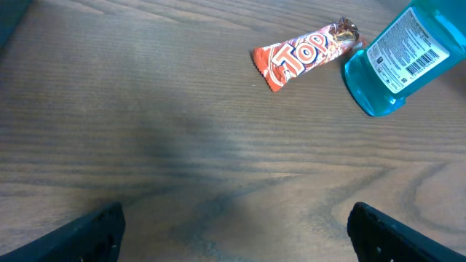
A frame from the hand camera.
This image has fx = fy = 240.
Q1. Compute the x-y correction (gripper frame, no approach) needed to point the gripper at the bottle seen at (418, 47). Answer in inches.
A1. 6.4 right, then 1.9 up

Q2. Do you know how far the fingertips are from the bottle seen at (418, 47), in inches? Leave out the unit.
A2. 8.9

